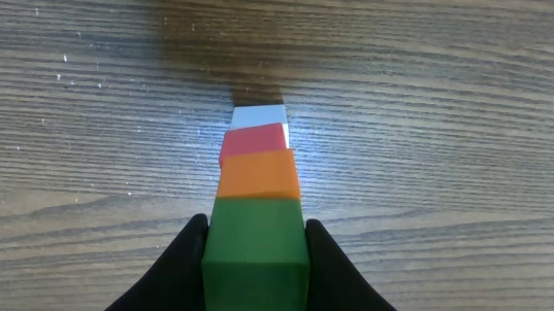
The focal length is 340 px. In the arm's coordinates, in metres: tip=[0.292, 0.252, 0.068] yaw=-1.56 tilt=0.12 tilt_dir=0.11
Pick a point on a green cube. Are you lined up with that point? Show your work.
Green cube: pixel (255, 253)
Spot straight below the gripper: (255, 237)
Gap right in the picture ≈ 0.000 m
Gap up in the picture ≈ 0.007 m, after correcting for the viewing angle (in raw pixels, the point is below the landing spot)
Picture right, in the arm's axes = (cos(yaw), sin(yaw)) = (cos(-1.56), sin(-1.56)) = (0.011, -1.000)
Picture up, in the arm's axes = (-sin(yaw), cos(yaw)) = (1.000, 0.011)
Move = gap right × picture right + gap up × picture up = 0.000 × (0.011, -1.000) + 0.007 × (1.000, 0.011) = (0.007, 0.000) m
New position = tip + move = (0.292, 0.252) + (0.007, 0.000) = (0.299, 0.252) m
Length of the move = √(0.007² + 0.000²) = 0.007 m
Lined up (within 0.02 m)? 0.007 < 0.02, so yes
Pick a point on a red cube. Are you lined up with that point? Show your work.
Red cube: pixel (255, 139)
Spot straight below the gripper: (255, 237)
Gap right in the picture ≈ -0.002 m
Gap up in the picture ≈ 0.013 m
Picture right, in the arm's axes = (cos(yaw), sin(yaw)) = (cos(-1.56), sin(-1.56)) = (0.011, -1.000)
Picture up, in the arm's axes = (-sin(yaw), cos(yaw)) = (1.000, 0.011)
Move = gap right × picture right + gap up × picture up = -0.002 × (0.011, -1.000) + 0.013 × (1.000, 0.011) = (0.013, 0.002) m
New position = tip + move = (0.292, 0.252) + (0.013, 0.002) = (0.305, 0.254) m
Length of the move = √(0.013² + 0.002²) = 0.013 m
Lined up (within 0.02 m)? 0.013 < 0.02, so yes
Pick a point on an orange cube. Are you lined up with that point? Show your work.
Orange cube: pixel (256, 174)
Spot straight below the gripper: (255, 237)
Gap right in the picture ≈ -0.001 m
Gap up in the picture ≈ 0.011 m
Picture right, in the arm's axes = (cos(yaw), sin(yaw)) = (cos(-1.56), sin(-1.56)) = (0.011, -1.000)
Picture up, in the arm's axes = (-sin(yaw), cos(yaw)) = (1.000, 0.011)
Move = gap right × picture right + gap up × picture up = -0.001 × (0.011, -1.000) + 0.011 × (1.000, 0.011) = (0.011, 0.001) m
New position = tip + move = (0.292, 0.252) + (0.011, 0.001) = (0.303, 0.253) m
Length of the move = √(0.011² + 0.001²) = 0.011 m
Lined up (within 0.02 m)? 0.011 < 0.02, so yes
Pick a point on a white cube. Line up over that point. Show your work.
White cube: pixel (261, 114)
Spot straight below the gripper: (255, 237)
Gap right in the picture ≈ 0.000 m
Gap up in the picture ≈ 0.015 m
Picture right, in the arm's axes = (cos(yaw), sin(yaw)) = (cos(-1.56), sin(-1.56)) = (0.011, -1.000)
Picture up, in the arm's axes = (-sin(yaw), cos(yaw)) = (1.000, 0.011)
Move = gap right × picture right + gap up × picture up = 0.000 × (0.011, -1.000) + 0.015 × (1.000, 0.011) = (0.015, 0.000) m
New position = tip + move = (0.292, 0.252) + (0.015, 0.000) = (0.307, 0.252) m
Length of the move = √(0.015² + 0.000²) = 0.015 m
Lined up before the move (within 0.02 m)? 0.015 < 0.02, so yes
